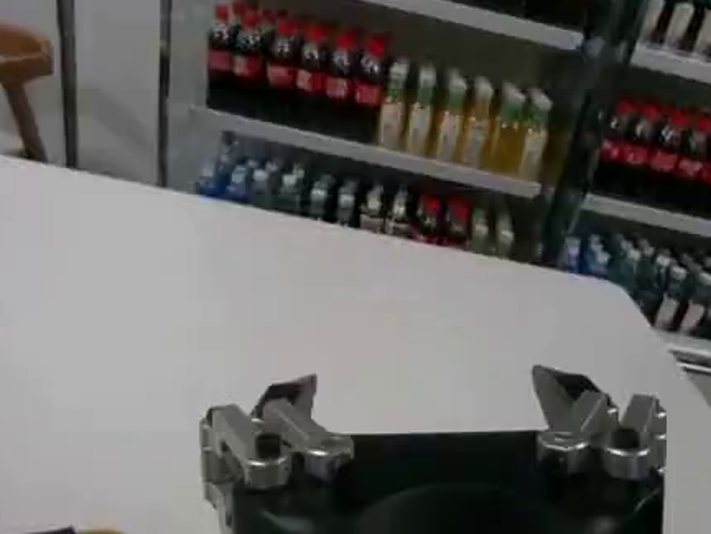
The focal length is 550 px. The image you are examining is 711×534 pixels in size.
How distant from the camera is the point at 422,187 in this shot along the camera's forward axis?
1.578 m

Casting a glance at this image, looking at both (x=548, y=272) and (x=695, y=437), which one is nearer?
(x=695, y=437)

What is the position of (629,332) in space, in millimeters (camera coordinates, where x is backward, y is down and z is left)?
(-562, 71, -298)

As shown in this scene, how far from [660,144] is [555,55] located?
0.434 meters

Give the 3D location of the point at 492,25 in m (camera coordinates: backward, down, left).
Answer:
(-1.220, -0.551, -0.316)

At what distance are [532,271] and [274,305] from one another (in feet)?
1.104

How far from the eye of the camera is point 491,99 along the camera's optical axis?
1.350 metres

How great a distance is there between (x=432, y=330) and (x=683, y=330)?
1.271m

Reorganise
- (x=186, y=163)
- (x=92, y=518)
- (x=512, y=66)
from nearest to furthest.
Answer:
(x=92, y=518) → (x=512, y=66) → (x=186, y=163)

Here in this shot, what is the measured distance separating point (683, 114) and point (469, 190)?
589mm

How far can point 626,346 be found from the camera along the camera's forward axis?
1.738 ft

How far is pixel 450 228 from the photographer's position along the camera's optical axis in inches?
55.39

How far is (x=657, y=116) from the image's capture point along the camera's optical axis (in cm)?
127.6

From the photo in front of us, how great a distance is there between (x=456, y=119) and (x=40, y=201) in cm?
96.3

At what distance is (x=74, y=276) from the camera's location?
0.489m

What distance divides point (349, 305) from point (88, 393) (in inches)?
9.01

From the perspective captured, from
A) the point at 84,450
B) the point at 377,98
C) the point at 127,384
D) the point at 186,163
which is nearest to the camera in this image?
the point at 84,450

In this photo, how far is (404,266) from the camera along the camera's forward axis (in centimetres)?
61.4

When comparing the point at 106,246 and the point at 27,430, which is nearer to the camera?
the point at 27,430

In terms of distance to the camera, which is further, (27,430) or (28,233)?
(28,233)

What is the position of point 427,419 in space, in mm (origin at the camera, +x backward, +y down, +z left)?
(-388, 109, -52)

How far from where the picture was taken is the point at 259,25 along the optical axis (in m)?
1.353

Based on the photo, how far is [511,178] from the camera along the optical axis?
1.337 meters
